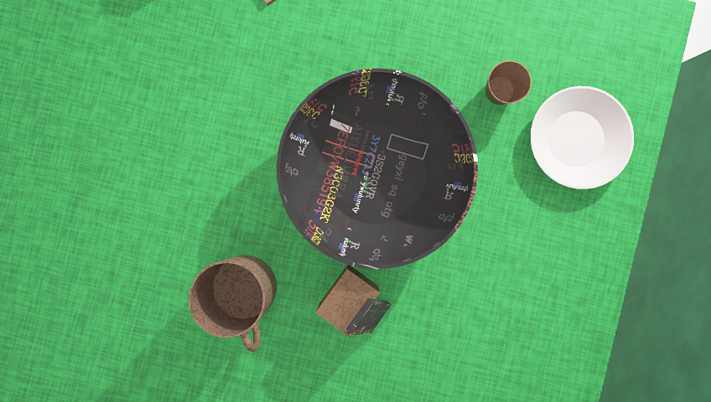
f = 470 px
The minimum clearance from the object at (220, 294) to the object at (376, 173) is 7.1 cm.
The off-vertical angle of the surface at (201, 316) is 0°.
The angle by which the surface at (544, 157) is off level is 32°.
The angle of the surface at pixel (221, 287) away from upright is 90°.
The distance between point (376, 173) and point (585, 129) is 30.3 cm.
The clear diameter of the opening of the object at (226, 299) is 8.8 cm.
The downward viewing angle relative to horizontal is 89°.
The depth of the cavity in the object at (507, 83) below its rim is 4.2 cm.
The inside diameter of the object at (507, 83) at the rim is 5.5 cm.
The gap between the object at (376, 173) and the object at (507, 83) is 6.3 cm.
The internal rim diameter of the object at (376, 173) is 24.4 cm.
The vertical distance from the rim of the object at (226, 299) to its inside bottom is 8.7 cm.
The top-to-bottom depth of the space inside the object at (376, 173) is 7.2 cm.
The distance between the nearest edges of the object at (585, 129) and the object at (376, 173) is 10.1 cm.
